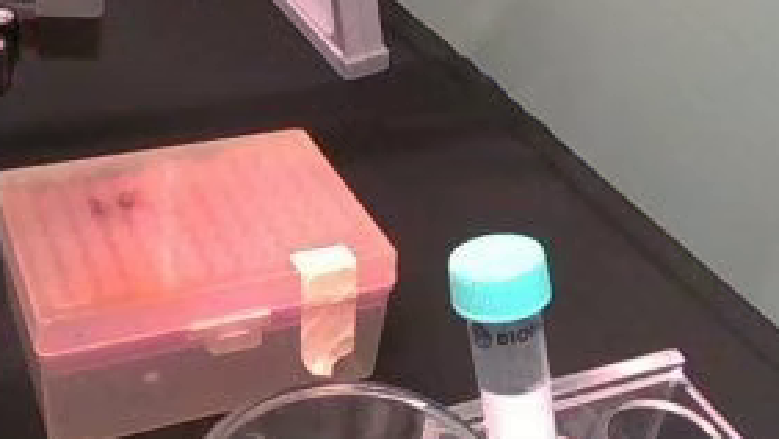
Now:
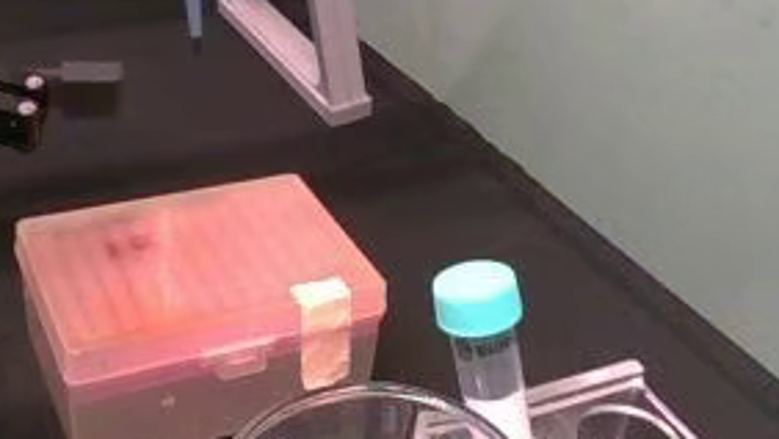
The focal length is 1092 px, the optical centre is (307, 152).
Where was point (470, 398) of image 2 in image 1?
[486, 391]
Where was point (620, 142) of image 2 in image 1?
[650, 105]
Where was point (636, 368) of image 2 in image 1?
[676, 359]
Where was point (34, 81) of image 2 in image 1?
[3, 15]
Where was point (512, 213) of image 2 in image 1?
[540, 180]
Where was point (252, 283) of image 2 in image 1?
[249, 248]
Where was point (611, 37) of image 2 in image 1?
out of view
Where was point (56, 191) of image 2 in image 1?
[43, 142]
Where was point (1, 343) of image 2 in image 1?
out of view
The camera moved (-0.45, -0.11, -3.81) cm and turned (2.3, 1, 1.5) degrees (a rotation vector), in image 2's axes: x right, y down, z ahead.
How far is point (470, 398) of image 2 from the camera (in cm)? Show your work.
In image 1: (486, 391)
Lens distortion: small
Corrected for the turn = (486, 391) rotated by (-2.3, -1, -1.5) degrees = (475, 432)
Shift in y = 432 - 398 = 34 px
Pixels from centre = 432 - 152 = 280 px
Depth = (focal length × move down - pixels from centre × move ahead) / shift = (1092 × (-0.11) - 280 × (-3.81)) / 34 = (-120.12 - (-1066.8)) / 34 = 946.68 / 34 = 27.8 cm
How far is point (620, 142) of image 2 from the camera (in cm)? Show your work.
In image 1: (650, 105)
Lens distortion: small
Corrected for the turn = (650, 105) rotated by (-2.3, -1, -1.5) degrees = (628, 140)
Shift in x = 628 - 620 = 8 px, too small to triangulate
Depth ≈ 89.1 cm
